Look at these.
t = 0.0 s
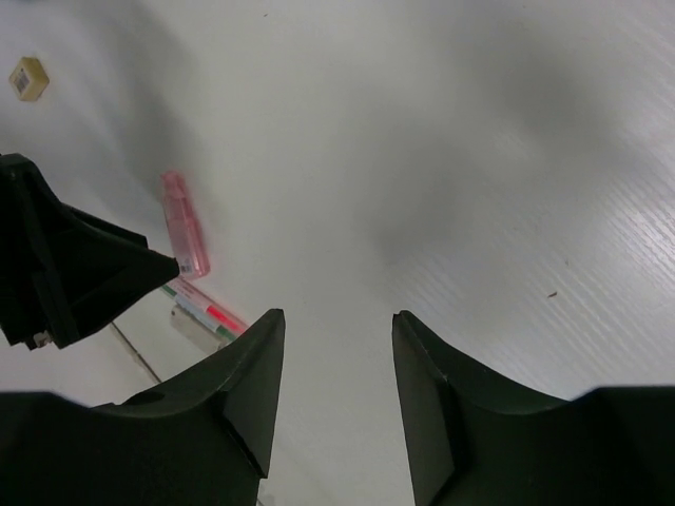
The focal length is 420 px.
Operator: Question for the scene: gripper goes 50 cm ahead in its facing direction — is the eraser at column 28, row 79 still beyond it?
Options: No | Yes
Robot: No
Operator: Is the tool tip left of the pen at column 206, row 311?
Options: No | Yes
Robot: No
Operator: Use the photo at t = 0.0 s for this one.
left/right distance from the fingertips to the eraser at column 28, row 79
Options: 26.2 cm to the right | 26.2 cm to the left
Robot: 26.2 cm to the left
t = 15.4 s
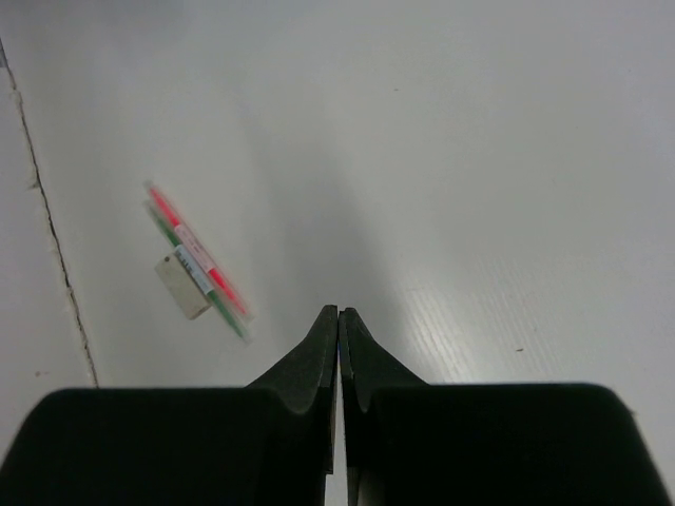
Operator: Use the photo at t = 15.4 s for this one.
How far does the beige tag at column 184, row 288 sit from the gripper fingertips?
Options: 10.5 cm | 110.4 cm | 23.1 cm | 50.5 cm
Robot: 23.1 cm
